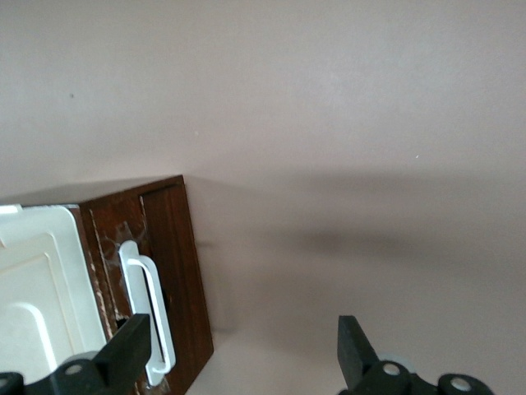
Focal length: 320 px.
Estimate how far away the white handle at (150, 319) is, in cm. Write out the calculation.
Physical size: about 18.8 cm
Edge pixels: (132, 241), (164, 374)
Apparent size = sqrt((164 - 132)^2 + (374 - 241)^2) = 137 px
Depth = focal length * physical size / apparent size = 320 * 18.8 / 137 = 43.9 cm
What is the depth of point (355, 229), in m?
0.474
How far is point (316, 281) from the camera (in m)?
0.515
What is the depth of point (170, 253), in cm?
49.7
